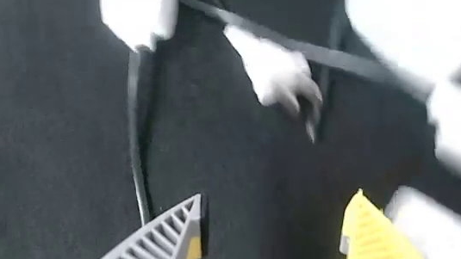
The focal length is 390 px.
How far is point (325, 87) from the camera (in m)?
0.133
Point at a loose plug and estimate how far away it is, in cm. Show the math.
Position in the image: (270, 75)
Edge pixels: (254, 91), (308, 64)
Span in pixels = sqrt((308 - 254)**2 + (91 - 64)**2) = 60 px
Real span ~ 2.1 cm
Depth = focal length * real span / span in pixels = 390 * 2.1 / 60 = 13.7 cm
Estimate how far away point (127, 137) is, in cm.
15.1
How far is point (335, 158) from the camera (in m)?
0.126
